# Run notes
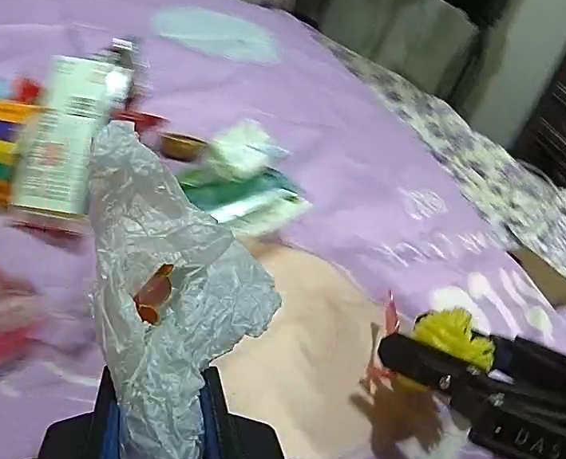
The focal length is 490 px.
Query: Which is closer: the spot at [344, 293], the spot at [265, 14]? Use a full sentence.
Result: When the spot at [344, 293] and the spot at [265, 14] are compared by distance to the camera, the closer is the spot at [344, 293].
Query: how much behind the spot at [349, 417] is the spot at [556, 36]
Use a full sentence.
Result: The depth of the spot at [556, 36] minus the depth of the spot at [349, 417] comes out to 1.070 metres.
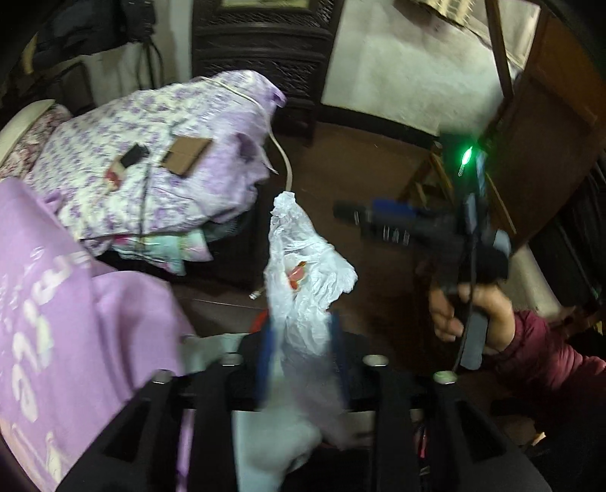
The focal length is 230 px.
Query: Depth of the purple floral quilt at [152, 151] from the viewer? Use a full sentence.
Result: From the lens, the purple floral quilt at [152, 151] is about 0.434 metres away.
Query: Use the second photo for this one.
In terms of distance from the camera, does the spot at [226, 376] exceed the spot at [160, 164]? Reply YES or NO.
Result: NO
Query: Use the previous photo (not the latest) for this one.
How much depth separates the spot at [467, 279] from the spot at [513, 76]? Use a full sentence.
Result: The depth of the spot at [513, 76] minus the depth of the spot at [467, 279] comes out to 1.081 metres.
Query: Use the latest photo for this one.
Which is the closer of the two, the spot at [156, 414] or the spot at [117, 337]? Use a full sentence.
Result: Of the spot at [156, 414] and the spot at [117, 337], the shallower in depth is the spot at [156, 414].
